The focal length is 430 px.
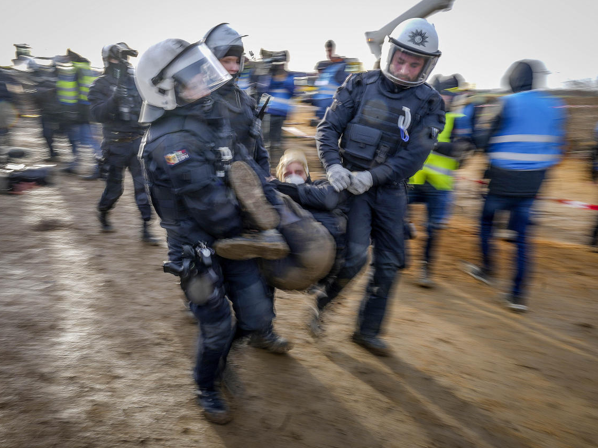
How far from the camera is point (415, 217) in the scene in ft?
22.8

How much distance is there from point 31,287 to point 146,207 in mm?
1588

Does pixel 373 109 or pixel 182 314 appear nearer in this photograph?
pixel 373 109

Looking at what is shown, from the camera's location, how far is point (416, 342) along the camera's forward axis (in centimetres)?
354

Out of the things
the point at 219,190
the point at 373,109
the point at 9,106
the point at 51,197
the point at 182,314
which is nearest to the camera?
the point at 219,190

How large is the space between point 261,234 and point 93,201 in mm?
6159

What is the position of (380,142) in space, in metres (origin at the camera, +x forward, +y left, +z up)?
(3.05, -0.57, 0.58)

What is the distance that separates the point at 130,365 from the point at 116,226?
3639mm

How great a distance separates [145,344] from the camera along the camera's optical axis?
11.1ft

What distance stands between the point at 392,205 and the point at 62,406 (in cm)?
248

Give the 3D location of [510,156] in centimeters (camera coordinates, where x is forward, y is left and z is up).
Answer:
(389, -190, 61)

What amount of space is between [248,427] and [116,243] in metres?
3.79

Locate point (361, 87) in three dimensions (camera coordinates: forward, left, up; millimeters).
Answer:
(3153, -454, 995)

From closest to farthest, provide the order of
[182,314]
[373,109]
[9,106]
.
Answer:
[373,109] → [182,314] → [9,106]

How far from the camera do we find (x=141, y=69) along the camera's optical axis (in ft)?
7.39

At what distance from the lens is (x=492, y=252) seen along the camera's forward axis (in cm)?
449

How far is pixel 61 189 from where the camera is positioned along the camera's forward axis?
8.08 meters

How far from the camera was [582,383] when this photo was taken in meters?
3.08

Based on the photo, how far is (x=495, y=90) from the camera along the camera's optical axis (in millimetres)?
26282

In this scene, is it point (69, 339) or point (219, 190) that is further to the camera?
point (69, 339)

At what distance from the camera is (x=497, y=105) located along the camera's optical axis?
3.92 metres

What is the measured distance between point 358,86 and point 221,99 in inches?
43.6

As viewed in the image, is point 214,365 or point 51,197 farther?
point 51,197
